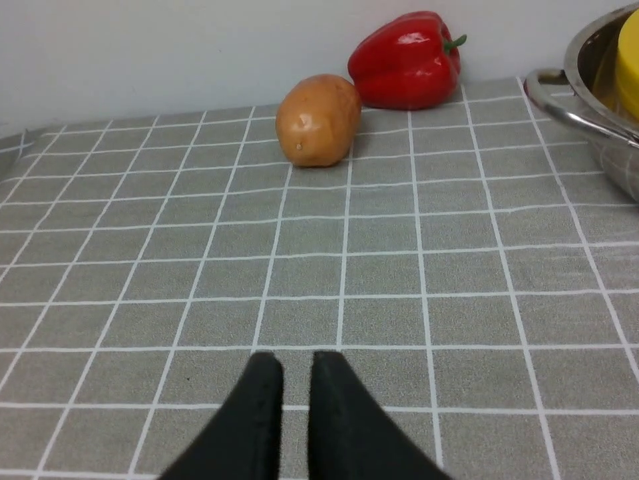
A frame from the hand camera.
viewer distance to the red pepper at (x=405, y=61)	48.3 cm.
viewer distance to the potato at (x=319, y=119)	43.0 cm.
viewer distance to the spot at pixel (x=18, y=423)	30.0 cm.
